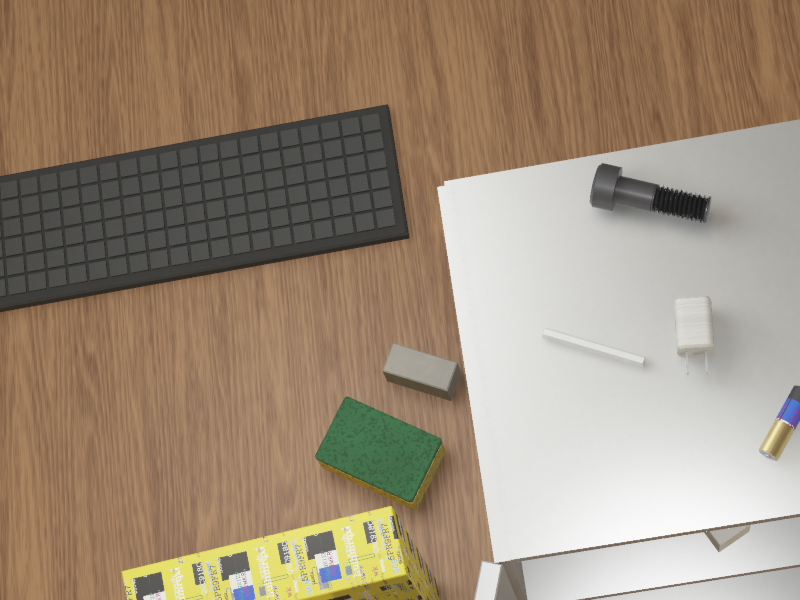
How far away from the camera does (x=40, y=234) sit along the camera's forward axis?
180.6 centimetres

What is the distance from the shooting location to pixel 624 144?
1.78 meters

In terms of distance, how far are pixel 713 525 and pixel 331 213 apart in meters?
0.61

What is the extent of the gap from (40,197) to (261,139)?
0.697 feet

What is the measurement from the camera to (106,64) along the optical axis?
73.70 inches

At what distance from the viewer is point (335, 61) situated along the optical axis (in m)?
1.84

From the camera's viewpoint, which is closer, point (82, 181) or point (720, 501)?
point (720, 501)

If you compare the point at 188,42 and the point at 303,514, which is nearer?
the point at 303,514

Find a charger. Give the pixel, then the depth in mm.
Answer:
(694, 328), 1296 mm

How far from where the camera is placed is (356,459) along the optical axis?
167.9 cm

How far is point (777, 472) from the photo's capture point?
1.28 metres

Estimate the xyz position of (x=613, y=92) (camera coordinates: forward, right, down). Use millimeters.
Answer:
(1797, 195, -189)

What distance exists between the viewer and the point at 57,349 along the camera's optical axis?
5.861 ft

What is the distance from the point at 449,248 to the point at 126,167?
1.784 feet

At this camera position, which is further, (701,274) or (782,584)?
(782,584)

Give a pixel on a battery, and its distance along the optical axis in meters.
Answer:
(782, 426), 1.280 meters

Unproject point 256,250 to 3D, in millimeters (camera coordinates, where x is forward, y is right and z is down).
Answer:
(1775, -129, -45)

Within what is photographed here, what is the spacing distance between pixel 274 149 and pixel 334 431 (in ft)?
0.93

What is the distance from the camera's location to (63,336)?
1.79 meters
